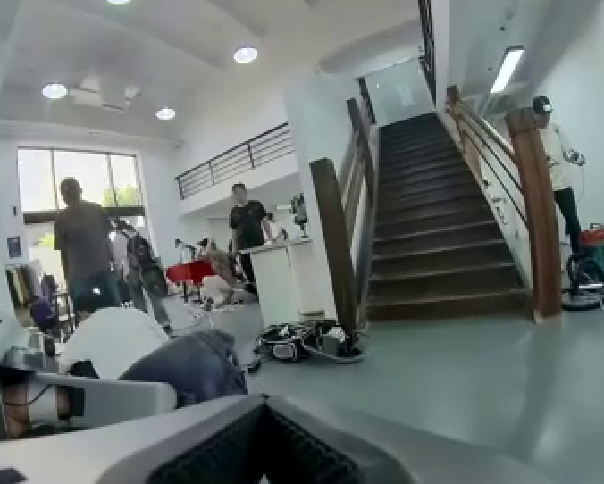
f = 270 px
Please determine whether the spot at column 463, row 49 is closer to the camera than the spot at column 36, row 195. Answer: Yes.
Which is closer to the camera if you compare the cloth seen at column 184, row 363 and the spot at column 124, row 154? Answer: The cloth seen at column 184, row 363.
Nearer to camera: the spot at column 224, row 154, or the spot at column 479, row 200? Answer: The spot at column 479, row 200.
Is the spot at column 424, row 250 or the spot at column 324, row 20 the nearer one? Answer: The spot at column 424, row 250.
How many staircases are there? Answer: There is one staircase.
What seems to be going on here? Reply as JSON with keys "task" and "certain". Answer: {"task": "people working or setting up equipment in a large room", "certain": false}
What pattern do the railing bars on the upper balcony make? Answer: The dark bars run in parallel horizontal lines.
